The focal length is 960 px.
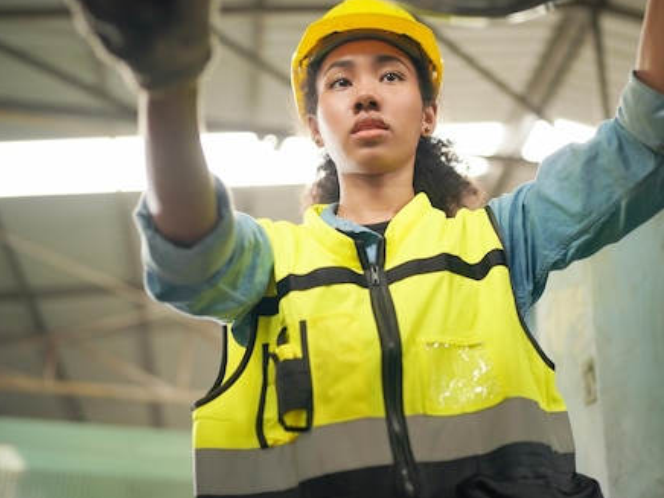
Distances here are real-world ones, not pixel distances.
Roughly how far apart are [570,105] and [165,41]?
17.4 ft

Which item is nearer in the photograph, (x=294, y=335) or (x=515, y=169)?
(x=294, y=335)

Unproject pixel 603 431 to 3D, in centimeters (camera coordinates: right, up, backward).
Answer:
(58, -39, -204)

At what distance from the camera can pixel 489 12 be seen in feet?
2.91

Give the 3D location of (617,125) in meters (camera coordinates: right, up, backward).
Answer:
(0.37, 0.16, -1.22)

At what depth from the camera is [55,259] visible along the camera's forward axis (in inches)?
268

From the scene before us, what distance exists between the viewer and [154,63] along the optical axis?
0.87m

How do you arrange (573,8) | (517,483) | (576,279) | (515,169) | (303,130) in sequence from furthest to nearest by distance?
(515,169) → (573,8) → (576,279) → (303,130) → (517,483)

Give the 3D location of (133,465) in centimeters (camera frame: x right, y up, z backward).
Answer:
(-75, -81, -365)

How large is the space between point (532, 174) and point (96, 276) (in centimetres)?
317

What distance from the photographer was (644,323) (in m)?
1.98

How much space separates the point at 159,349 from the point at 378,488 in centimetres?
701

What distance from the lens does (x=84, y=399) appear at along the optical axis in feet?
28.2

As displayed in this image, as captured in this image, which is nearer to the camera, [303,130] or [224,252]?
[224,252]

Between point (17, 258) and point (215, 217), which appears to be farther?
point (17, 258)

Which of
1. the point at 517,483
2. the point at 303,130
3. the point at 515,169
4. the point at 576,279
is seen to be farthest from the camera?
the point at 515,169

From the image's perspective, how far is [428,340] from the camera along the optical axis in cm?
116

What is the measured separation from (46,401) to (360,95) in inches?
307

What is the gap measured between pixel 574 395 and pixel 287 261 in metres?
1.15

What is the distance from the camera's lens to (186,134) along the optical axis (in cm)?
101

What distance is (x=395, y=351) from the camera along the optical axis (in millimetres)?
1133

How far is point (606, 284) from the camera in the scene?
2.12m

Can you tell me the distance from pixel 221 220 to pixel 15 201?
18.2 feet
